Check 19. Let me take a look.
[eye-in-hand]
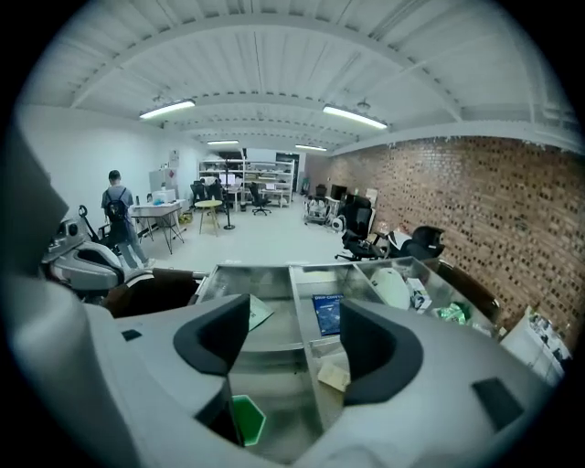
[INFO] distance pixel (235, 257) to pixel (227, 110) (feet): 10.7
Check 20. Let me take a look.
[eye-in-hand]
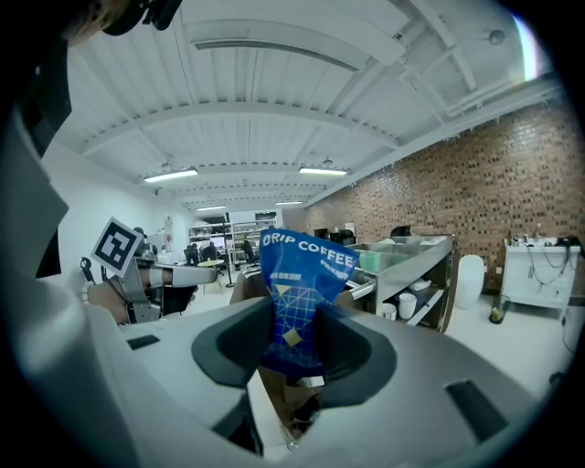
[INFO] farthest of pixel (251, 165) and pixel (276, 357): pixel (251, 165)
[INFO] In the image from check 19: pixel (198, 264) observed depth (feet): 5.9
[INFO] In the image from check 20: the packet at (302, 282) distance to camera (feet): 0.3
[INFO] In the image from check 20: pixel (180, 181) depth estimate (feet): 9.6
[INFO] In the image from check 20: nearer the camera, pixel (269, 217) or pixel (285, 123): pixel (285, 123)
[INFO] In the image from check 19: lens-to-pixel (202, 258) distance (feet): 6.4
